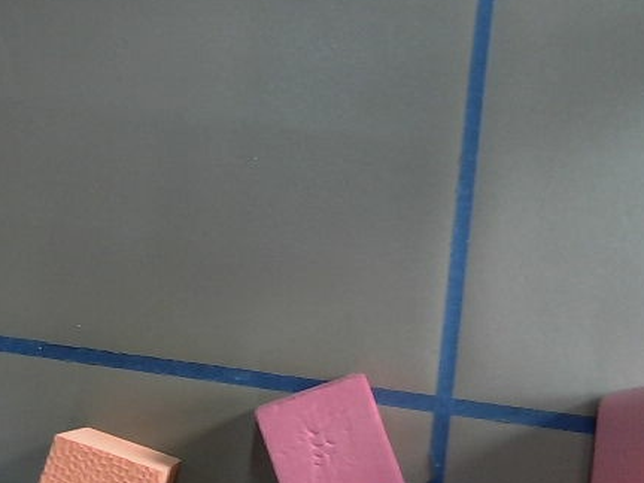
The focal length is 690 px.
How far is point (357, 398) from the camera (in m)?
0.35
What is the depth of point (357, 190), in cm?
42.4
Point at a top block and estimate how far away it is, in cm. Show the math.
Pixel: (327, 439)
Edges: (274, 468), (384, 429)
Apparent span = sqrt((384 - 274)**2 + (468 - 429)**2) = 117 px
Real span ~ 5.9 cm
Distance = focal length * real span / apparent span = 690 * 5.9 / 117 = 34.8 cm
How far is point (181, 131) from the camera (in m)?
0.43
